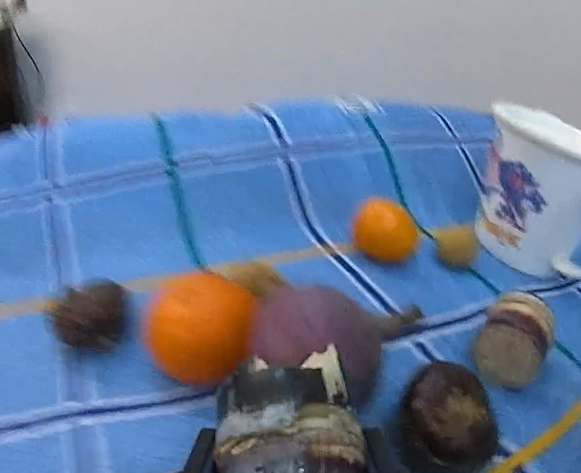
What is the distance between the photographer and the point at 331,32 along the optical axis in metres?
1.079

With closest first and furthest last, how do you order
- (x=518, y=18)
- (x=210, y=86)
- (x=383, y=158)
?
1. (x=383, y=158)
2. (x=518, y=18)
3. (x=210, y=86)

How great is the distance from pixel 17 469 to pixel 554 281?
1.102ft

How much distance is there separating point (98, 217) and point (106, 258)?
0.097ft

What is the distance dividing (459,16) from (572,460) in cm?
111.2

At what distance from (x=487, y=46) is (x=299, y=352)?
1138mm

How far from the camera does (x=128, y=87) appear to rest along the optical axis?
1323 millimetres

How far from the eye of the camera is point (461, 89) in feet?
3.417

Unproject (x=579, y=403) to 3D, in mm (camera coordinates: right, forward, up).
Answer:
(147, 163, -74)

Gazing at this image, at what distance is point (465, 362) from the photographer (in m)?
0.188

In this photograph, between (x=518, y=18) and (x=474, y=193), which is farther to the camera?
(x=518, y=18)

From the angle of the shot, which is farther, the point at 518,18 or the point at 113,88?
the point at 113,88

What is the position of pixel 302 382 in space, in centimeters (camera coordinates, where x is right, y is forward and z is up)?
(0.3, 9.7, -3.5)

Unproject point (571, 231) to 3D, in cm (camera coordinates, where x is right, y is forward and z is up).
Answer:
(18.8, 24.0, 1.4)

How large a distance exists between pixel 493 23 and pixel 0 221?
1141 mm

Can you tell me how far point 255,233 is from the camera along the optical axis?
0.269 m

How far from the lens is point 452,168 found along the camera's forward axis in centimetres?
33.6

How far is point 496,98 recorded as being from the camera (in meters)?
1.019

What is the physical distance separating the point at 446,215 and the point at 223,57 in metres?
1.079

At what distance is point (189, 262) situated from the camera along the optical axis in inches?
9.58

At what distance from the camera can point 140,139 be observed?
0.906 ft

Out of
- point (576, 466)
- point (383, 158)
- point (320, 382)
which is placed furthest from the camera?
point (383, 158)

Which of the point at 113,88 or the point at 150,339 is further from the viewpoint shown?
the point at 113,88
